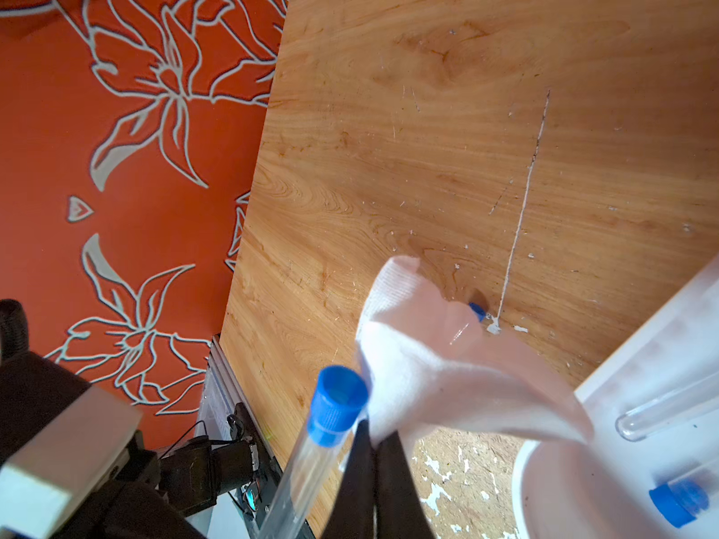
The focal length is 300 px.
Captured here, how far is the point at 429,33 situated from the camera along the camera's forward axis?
0.311m

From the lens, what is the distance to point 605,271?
0.187 m

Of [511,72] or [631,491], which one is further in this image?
[511,72]

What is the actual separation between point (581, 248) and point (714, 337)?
77mm

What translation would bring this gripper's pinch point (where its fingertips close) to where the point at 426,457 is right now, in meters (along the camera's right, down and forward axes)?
(0.057, 0.115, 0.187)

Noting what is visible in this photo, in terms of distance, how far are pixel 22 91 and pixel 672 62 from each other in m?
0.754

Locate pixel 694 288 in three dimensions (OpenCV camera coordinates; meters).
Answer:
(0.135, 0.007, 0.114)

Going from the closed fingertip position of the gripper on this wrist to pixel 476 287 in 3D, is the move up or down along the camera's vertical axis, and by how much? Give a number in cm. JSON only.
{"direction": "up", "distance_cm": 3.4}

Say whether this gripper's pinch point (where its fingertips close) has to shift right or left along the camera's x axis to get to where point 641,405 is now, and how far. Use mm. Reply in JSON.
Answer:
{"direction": "right", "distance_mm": 158}

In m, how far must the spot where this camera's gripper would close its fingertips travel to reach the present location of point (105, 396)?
0.104

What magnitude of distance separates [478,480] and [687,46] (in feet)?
1.014

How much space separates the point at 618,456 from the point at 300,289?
39.4 cm

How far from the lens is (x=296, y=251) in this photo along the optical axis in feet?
1.604

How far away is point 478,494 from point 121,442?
250mm

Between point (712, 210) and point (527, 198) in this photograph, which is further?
point (527, 198)

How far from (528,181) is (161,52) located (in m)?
0.639

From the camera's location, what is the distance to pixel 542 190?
0.719 feet

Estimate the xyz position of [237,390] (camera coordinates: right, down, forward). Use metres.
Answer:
(-0.246, 0.228, 0.634)

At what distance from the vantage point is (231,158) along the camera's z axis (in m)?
0.660

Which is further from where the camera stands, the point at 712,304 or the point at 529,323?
the point at 529,323

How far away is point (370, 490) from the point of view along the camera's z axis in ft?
0.226

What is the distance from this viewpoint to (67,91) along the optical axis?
49.2 centimetres

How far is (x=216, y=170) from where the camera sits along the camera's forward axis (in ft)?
2.142

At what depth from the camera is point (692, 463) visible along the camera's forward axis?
0.152 metres

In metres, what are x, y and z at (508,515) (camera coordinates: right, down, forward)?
(0.113, 0.173, 0.226)

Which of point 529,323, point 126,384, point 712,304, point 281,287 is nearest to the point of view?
point 712,304

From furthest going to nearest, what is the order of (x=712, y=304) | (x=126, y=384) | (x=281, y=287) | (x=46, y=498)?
(x=126, y=384)
(x=281, y=287)
(x=712, y=304)
(x=46, y=498)
